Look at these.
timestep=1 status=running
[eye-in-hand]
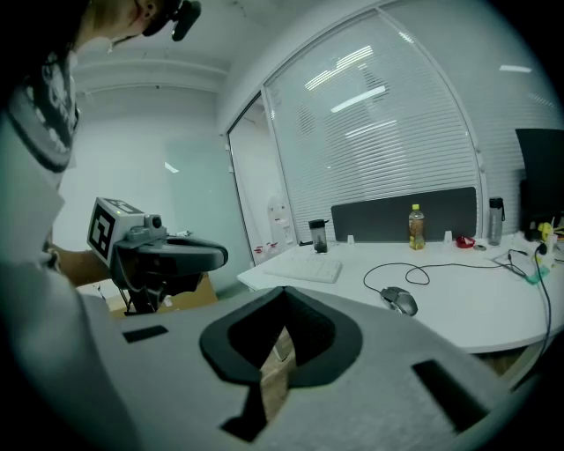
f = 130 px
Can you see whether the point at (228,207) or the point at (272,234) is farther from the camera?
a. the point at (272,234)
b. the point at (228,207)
a
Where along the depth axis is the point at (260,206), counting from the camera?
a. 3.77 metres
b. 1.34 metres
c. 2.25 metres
c
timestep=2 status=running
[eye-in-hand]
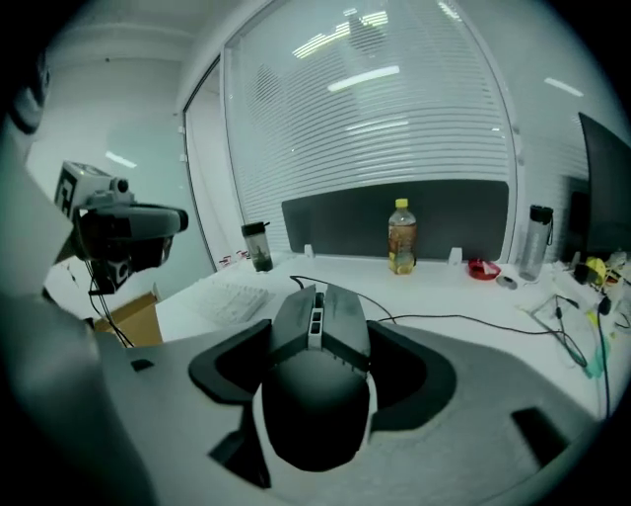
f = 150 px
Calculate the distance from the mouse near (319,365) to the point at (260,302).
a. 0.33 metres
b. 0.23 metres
a
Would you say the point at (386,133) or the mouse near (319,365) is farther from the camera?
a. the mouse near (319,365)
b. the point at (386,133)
b
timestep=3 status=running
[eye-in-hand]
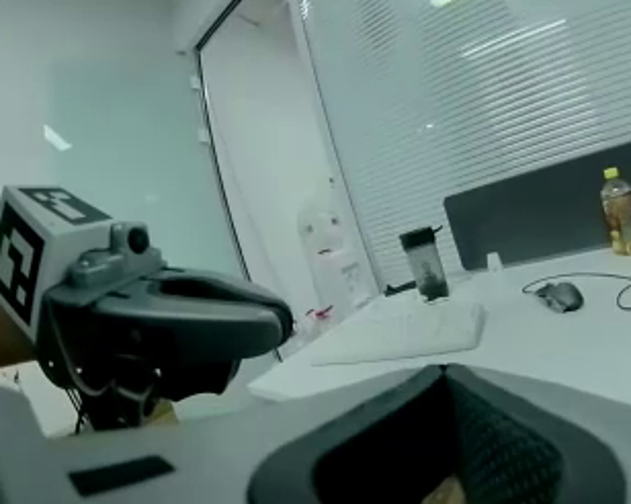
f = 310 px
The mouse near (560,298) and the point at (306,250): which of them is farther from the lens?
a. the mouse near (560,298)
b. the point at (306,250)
b
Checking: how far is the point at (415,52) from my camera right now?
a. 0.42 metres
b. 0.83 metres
b
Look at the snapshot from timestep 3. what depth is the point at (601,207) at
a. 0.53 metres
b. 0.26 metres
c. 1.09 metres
a
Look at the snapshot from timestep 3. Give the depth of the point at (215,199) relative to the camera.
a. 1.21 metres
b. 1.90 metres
b
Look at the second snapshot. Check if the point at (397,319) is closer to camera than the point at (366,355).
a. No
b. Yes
a
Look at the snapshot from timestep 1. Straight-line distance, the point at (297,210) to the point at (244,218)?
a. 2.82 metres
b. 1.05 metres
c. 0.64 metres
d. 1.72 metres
b
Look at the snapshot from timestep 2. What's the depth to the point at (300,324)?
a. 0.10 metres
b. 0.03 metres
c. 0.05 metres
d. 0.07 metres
a
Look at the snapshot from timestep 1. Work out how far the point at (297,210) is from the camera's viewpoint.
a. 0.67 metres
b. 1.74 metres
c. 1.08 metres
c
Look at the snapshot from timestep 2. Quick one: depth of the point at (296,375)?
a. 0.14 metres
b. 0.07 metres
b
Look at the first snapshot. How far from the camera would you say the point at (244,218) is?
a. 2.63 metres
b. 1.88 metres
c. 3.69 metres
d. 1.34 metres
b
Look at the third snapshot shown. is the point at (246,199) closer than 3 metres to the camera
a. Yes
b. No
a
